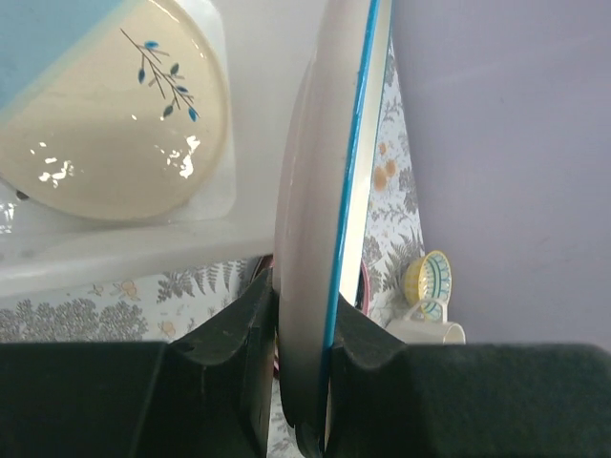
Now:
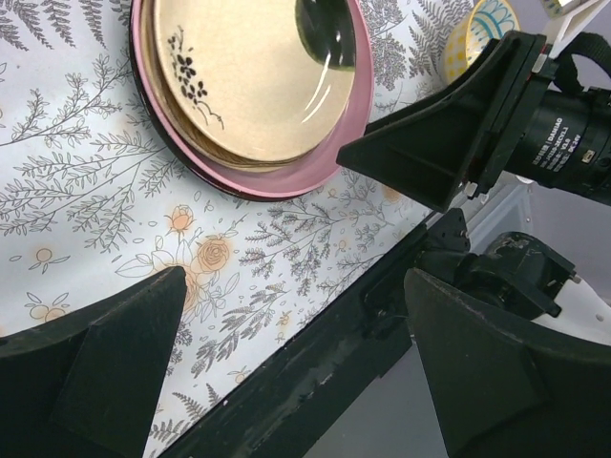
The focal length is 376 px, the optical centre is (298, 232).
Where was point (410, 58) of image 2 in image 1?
[384, 279]
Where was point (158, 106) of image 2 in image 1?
hidden
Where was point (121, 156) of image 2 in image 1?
hidden
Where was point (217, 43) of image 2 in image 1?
hidden
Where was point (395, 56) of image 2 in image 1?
[375, 279]
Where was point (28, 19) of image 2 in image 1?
[198, 281]
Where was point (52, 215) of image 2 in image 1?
hidden
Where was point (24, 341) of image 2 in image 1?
on the gripper
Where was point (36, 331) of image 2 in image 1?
on the gripper
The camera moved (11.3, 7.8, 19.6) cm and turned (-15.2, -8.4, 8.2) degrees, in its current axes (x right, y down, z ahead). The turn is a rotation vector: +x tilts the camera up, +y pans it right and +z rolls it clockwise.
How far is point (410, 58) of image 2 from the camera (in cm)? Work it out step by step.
Same point in image 1: (384, 279)
Lens distortion: small
Corrected for the turn = (384, 279) rotated by (15.2, 8.4, -8.2) degrees = (444, 161)
Shift in y = 161 − 58 = 103 px
Pixels from centre = 161 − 232 = -71 px
Depth = (focal length × move down − pixels from centre × move ahead) ÷ shift = (376 × 7.8 − (-71) × 19.6) ÷ 103 = (2932.8 − (-1391.6)) ÷ 103 = 4324.4 ÷ 103 = 42.0 cm
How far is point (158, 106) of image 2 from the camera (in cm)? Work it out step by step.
Same point in image 1: hidden, so can't triangulate
Estimated depth ≈ 22.8 cm
